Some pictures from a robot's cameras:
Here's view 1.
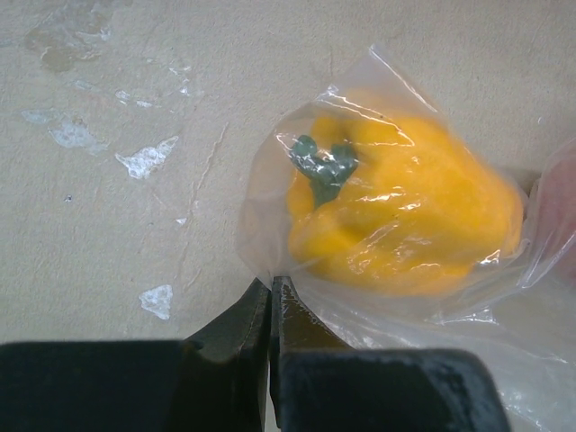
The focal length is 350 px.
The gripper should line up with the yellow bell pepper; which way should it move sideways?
right
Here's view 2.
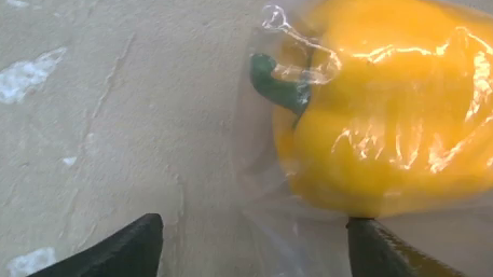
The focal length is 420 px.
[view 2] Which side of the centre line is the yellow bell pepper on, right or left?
right
